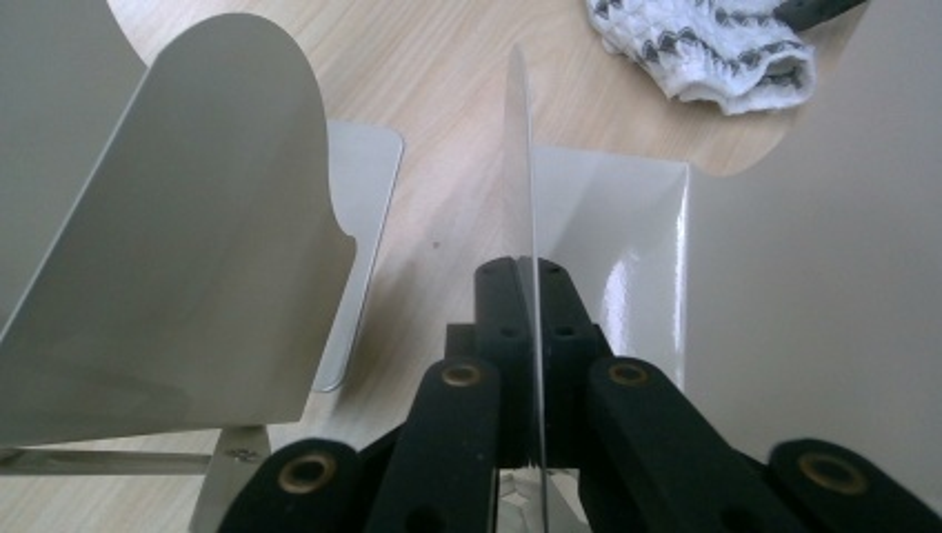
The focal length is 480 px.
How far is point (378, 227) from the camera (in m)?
0.24
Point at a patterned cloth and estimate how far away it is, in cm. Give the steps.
Pixel: (725, 56)
Edges: (632, 57), (812, 57)
Size in pixels = 812 - 632 = 180 px
Actual size ≈ 8.7 cm
Depth = focal length × actual size / size in pixels = 480 × 8.7 / 180 = 23.2 cm
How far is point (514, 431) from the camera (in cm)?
7.9
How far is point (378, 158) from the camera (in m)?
0.25
